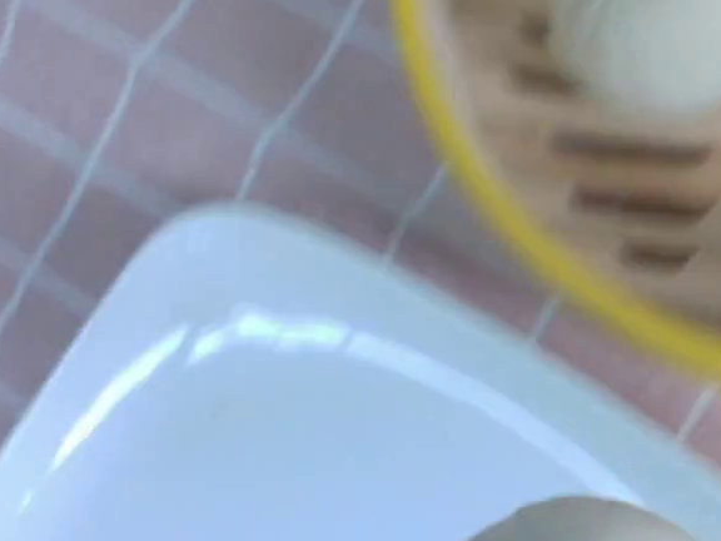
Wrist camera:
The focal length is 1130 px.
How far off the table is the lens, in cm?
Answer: The camera is at 30.6 centimeters.
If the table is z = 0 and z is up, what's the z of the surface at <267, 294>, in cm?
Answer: It's 2.0 centimeters up.
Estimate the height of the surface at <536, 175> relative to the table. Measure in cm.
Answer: It's 2.8 centimeters up.
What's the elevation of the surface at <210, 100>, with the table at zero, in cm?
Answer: It's 0.0 centimeters up.
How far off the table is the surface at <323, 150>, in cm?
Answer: It's 0.0 centimeters up.
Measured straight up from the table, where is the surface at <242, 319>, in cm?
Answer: Its height is 1.9 centimeters.
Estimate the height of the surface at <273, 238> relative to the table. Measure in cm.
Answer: It's 1.8 centimeters up.
